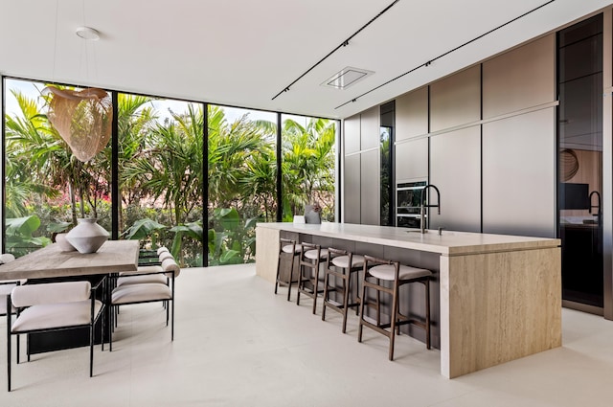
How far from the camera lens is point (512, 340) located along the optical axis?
254cm

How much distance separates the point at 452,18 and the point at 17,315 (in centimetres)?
447

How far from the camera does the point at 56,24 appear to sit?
3.61 metres

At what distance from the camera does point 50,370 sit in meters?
2.42

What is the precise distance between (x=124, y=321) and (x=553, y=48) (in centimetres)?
527

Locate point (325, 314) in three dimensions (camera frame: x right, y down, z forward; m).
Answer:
(0.19, 1.11, 3.55)

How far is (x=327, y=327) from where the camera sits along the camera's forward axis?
3.25 m

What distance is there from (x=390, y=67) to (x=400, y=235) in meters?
2.75

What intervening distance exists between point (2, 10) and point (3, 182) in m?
2.68

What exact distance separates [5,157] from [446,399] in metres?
6.20

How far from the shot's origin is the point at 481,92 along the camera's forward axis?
4.67m

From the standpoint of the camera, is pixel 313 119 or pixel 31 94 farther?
pixel 313 119

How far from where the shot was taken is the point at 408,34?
154 inches

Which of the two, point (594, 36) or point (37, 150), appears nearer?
point (594, 36)

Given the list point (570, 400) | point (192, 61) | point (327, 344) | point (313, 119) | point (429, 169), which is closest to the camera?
point (570, 400)

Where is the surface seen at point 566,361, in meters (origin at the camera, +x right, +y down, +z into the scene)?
(1.84, 1.12, 2.52)

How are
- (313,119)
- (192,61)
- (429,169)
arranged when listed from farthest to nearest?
1. (313,119)
2. (429,169)
3. (192,61)

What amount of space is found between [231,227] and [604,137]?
539 centimetres

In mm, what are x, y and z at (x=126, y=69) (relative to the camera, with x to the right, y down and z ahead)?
(-2405, -1796, 4766)

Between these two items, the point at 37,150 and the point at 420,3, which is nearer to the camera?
the point at 420,3

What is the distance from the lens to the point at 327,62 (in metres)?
4.64

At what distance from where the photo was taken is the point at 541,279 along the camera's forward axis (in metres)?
2.63

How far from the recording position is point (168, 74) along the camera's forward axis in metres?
4.97
